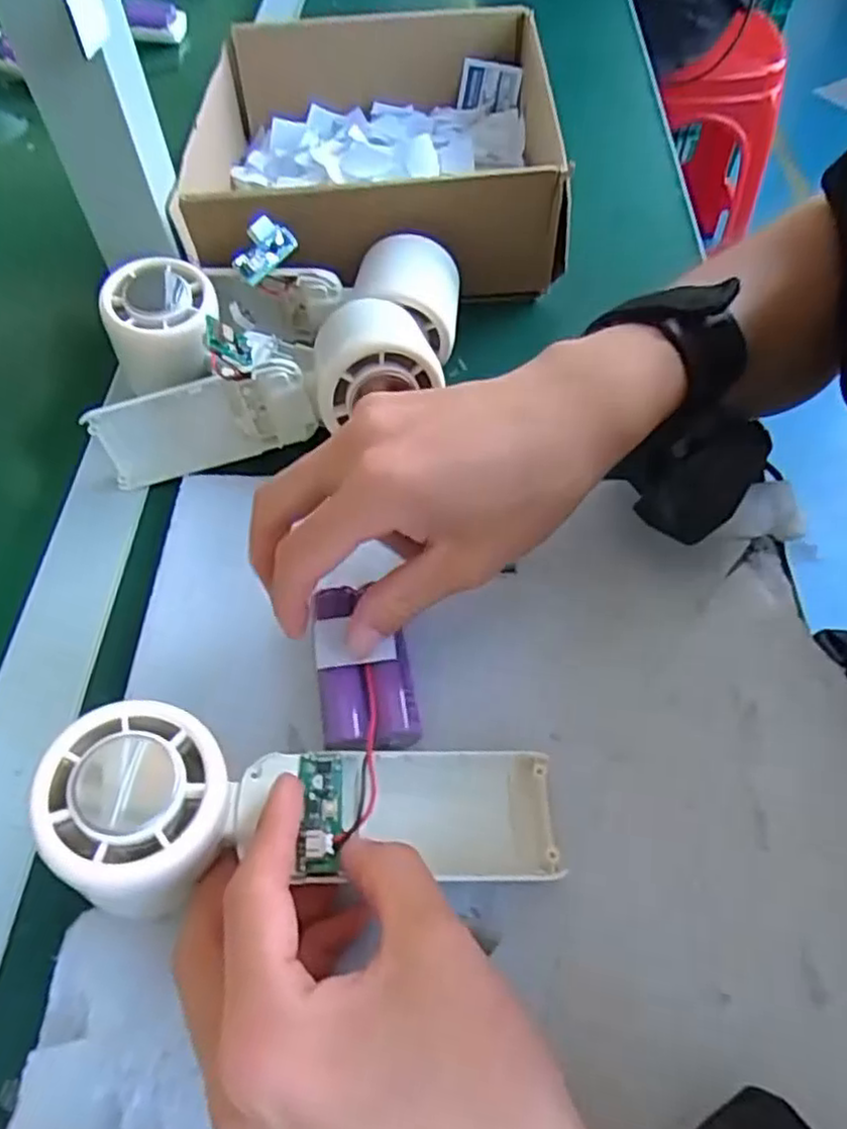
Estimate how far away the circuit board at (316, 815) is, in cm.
23.3
